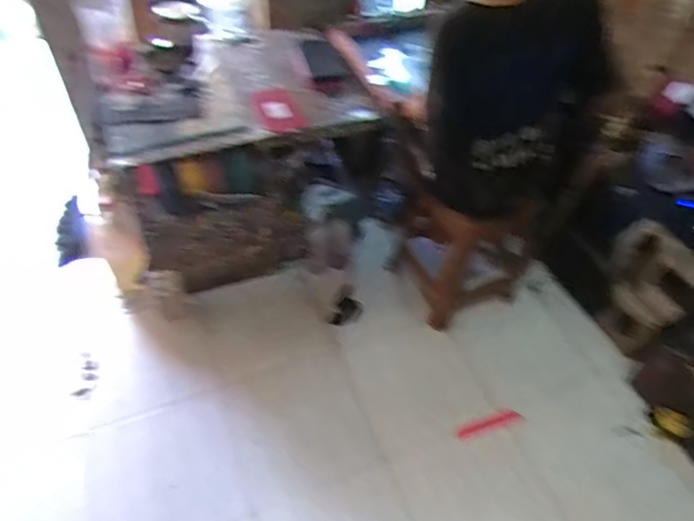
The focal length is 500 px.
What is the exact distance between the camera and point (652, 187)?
1.620 m

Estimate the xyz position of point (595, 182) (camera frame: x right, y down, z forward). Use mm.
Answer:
(848, -266, 1714)

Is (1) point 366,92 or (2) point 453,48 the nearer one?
(2) point 453,48

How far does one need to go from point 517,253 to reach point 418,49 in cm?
84.1

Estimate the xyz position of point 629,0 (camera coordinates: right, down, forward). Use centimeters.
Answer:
(93.1, -85.8, 165.9)

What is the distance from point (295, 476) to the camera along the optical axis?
4.754 ft

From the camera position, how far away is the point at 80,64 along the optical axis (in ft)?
4.349

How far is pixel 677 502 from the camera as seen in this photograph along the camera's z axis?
1587 millimetres

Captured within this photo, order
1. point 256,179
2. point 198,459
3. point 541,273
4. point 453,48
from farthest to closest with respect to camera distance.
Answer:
1. point 541,273
2. point 256,179
3. point 198,459
4. point 453,48

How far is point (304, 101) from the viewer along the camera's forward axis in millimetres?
1574

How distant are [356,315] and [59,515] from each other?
1.051 m

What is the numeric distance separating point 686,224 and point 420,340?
920mm

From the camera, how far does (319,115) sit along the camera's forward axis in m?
1.611

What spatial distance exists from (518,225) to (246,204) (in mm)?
931

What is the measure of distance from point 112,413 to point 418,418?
96.6 centimetres

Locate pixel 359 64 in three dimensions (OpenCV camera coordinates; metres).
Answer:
(0.039, -0.630, 1.616)

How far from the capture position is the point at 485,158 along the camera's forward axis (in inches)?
52.13

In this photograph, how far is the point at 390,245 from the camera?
6.234 ft

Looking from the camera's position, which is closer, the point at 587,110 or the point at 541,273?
the point at 587,110

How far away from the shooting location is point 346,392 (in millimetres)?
1639

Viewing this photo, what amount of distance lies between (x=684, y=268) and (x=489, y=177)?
61.2cm

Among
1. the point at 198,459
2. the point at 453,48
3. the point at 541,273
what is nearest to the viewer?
the point at 453,48
